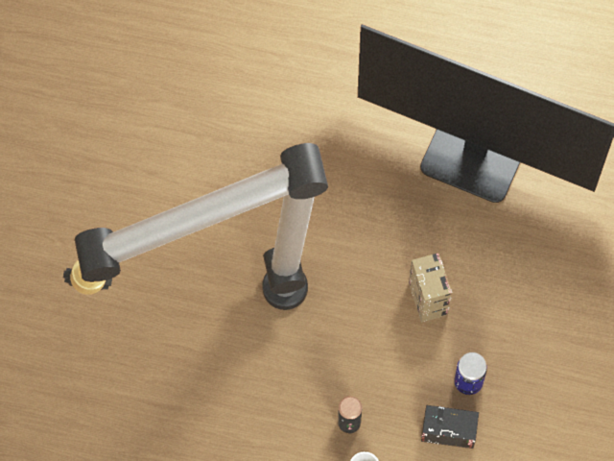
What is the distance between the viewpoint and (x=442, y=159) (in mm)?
4845

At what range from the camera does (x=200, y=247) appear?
4.779 m

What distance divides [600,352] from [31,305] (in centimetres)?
134.4

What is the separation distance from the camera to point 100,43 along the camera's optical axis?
4973 mm

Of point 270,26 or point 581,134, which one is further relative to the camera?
point 270,26

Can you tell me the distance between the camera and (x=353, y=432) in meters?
4.608

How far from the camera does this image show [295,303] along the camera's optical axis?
4.693 metres

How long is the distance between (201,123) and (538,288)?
0.914m

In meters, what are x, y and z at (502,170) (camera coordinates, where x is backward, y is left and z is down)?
(-4.835, -0.472, -0.145)

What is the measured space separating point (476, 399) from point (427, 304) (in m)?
0.253

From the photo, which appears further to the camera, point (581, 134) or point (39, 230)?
point (39, 230)

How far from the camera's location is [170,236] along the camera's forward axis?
4.119m

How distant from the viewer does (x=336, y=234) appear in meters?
4.788

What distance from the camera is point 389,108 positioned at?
15.686 feet

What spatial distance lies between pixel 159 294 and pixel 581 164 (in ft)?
3.400

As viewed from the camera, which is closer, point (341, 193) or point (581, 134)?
point (581, 134)

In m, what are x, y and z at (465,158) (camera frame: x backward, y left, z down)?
(-4.846, -0.385, -0.173)
